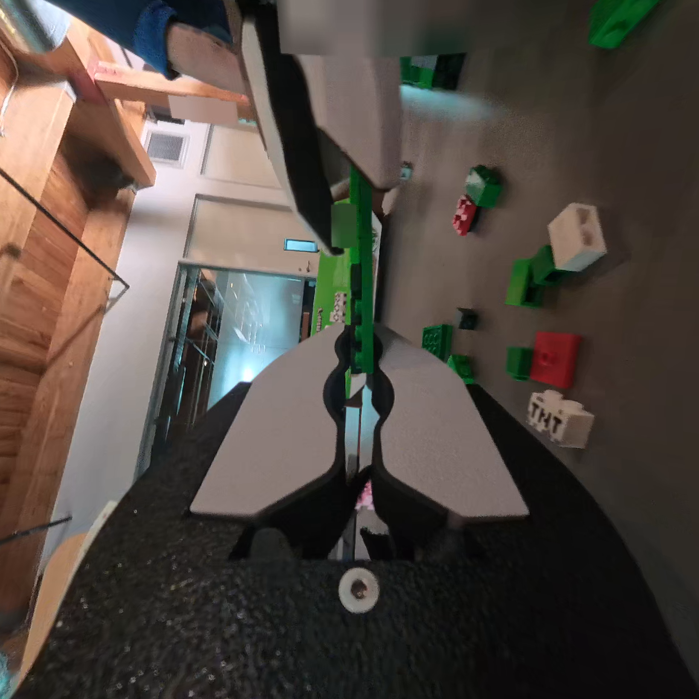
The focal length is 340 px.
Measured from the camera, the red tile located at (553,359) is 4.1 in away.
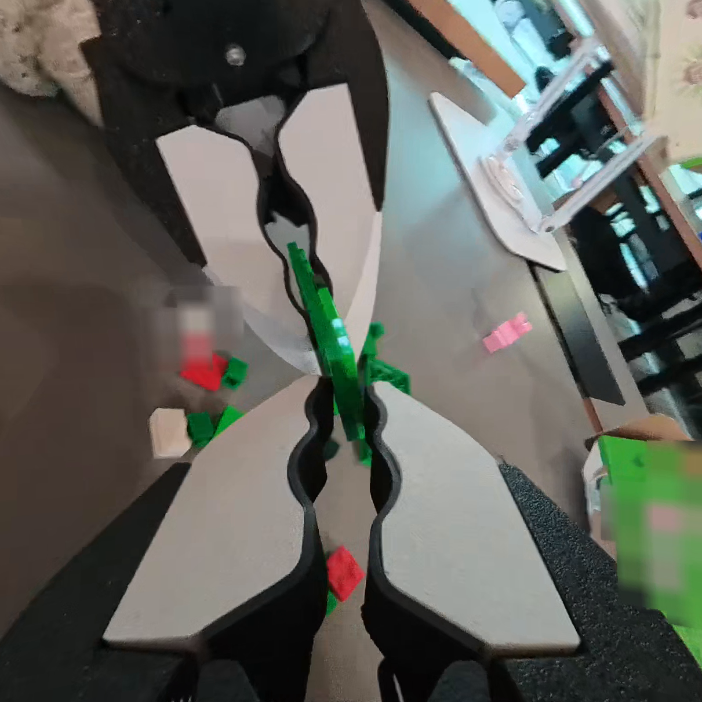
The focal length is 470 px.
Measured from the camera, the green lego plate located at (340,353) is 4.8 in away.
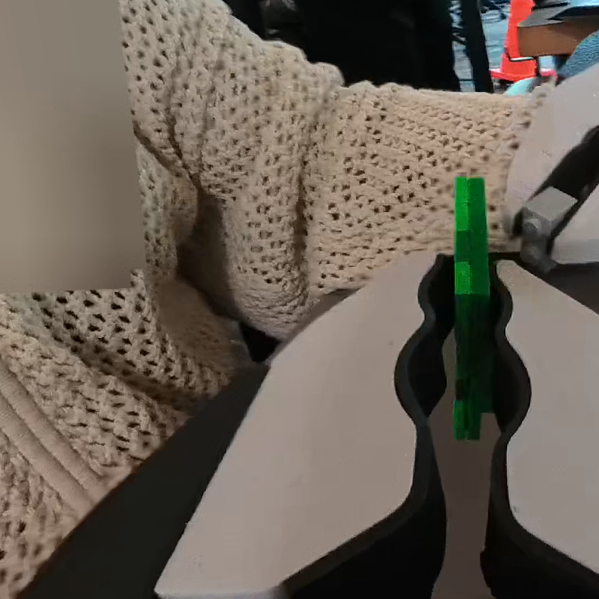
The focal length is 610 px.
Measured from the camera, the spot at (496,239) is 12.0 in away.
